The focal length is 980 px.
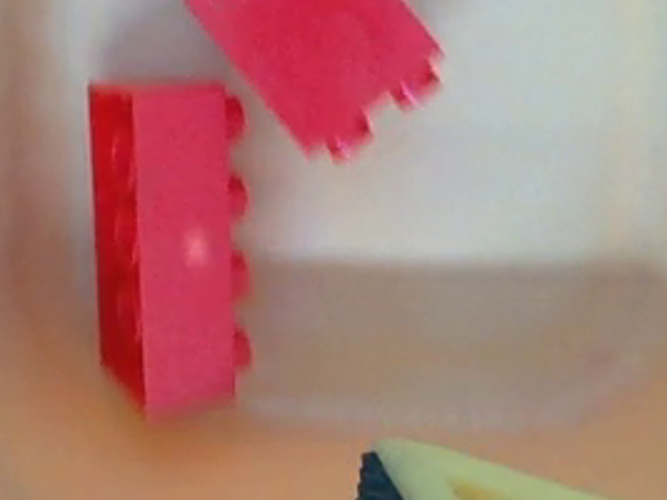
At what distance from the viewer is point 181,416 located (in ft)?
0.722

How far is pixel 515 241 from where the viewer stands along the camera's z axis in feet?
0.726

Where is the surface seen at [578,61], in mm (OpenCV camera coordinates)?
(51, -40, 213)

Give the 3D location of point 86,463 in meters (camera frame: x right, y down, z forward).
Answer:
(-0.049, 0.042, 0.194)

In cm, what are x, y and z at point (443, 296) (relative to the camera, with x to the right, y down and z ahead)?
(2.3, 0.9, 22.4)

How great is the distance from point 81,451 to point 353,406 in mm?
62

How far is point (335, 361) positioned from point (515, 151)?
0.060 metres

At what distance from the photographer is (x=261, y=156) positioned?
216 mm

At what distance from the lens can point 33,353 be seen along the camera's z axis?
8.00 inches

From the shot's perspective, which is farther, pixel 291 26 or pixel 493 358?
pixel 493 358

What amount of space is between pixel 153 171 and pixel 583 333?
0.333 feet

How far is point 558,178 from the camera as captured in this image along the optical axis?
21.8 cm

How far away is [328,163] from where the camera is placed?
0.711 ft

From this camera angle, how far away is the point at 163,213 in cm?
18.6

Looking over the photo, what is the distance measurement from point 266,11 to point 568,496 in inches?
4.64

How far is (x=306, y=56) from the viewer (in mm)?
181

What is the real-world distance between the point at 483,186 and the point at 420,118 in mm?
20

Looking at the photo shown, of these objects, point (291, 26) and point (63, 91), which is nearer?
point (291, 26)

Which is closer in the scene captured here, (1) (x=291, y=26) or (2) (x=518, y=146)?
(1) (x=291, y=26)

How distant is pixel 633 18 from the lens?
8.28 inches

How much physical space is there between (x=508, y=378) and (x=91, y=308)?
93mm
